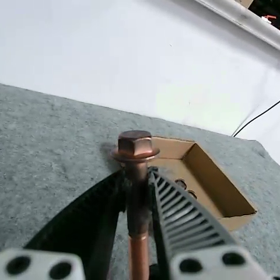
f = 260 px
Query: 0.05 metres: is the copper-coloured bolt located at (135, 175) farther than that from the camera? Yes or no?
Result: yes
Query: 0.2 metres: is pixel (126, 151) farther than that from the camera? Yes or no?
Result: no
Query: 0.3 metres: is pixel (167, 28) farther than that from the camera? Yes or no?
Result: yes
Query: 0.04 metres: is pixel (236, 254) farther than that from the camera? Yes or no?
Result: yes
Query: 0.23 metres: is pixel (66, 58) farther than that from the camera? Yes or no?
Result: yes
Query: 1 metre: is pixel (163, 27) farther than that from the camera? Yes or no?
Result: no
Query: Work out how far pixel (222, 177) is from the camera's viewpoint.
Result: 0.392 metres
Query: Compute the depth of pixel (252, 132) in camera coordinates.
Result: 0.790 metres
